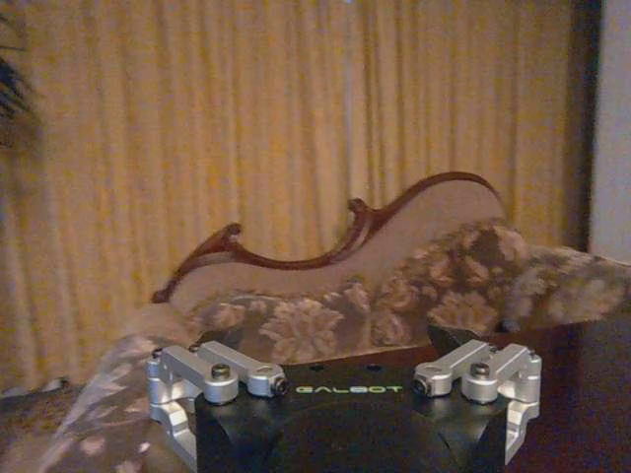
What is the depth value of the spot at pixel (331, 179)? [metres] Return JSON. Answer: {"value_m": 2.21}
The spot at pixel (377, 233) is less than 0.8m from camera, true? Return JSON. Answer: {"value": false}
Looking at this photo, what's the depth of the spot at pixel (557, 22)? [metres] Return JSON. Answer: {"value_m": 2.52}
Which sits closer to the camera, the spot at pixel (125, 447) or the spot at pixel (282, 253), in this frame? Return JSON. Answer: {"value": "spot at pixel (125, 447)"}
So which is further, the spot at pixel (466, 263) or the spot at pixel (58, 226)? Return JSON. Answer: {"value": "spot at pixel (58, 226)"}
